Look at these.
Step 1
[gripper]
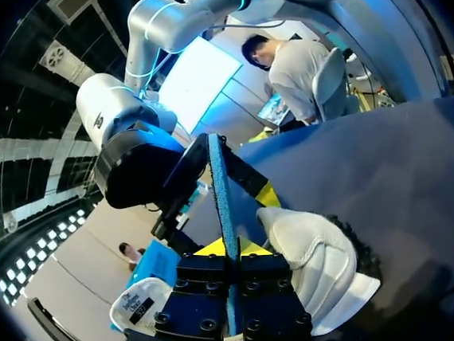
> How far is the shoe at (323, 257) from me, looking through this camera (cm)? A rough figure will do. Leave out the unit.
8
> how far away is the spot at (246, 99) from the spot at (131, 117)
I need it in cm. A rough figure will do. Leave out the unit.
188
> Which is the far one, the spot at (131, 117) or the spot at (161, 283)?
spot at (131, 117)
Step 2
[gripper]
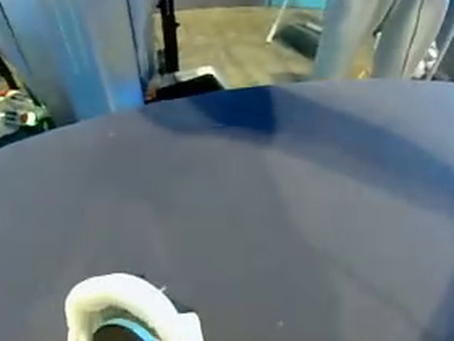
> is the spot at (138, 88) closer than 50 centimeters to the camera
No.
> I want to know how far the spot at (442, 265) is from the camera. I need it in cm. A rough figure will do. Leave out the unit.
31
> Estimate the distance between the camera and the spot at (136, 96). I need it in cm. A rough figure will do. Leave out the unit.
78
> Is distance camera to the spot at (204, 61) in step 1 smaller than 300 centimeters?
Yes.
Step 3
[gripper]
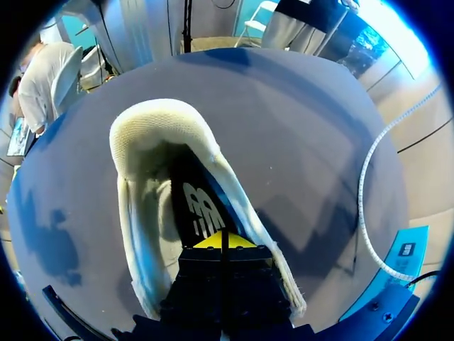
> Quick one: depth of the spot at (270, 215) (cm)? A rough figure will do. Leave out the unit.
17
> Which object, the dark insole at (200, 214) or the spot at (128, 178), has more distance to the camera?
dark insole at (200, 214)
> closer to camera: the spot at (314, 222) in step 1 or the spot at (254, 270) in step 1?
spot at (254, 270) in step 1
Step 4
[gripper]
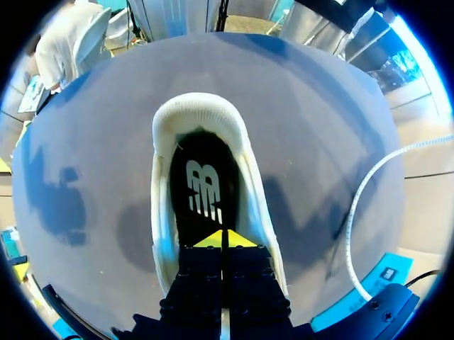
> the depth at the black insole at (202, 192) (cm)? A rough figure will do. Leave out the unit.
11
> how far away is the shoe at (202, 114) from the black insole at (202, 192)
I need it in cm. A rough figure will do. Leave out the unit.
6
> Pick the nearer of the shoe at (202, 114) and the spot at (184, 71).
shoe at (202, 114)
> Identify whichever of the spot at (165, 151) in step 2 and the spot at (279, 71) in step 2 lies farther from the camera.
spot at (279, 71) in step 2
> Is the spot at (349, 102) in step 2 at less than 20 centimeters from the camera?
No.
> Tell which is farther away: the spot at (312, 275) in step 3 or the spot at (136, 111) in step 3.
spot at (312, 275) in step 3
